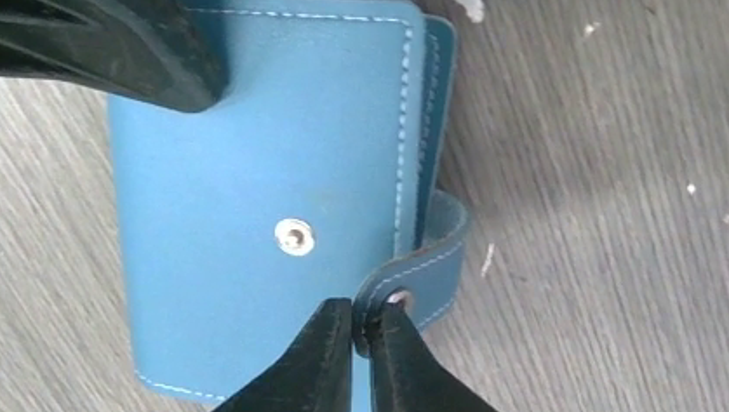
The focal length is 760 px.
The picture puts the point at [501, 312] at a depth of 195 mm.
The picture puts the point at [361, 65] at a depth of 147 mm.
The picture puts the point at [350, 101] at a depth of 150 mm.
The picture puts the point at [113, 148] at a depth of 171 mm.
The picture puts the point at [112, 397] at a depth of 234 mm.
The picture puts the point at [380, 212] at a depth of 158 mm.
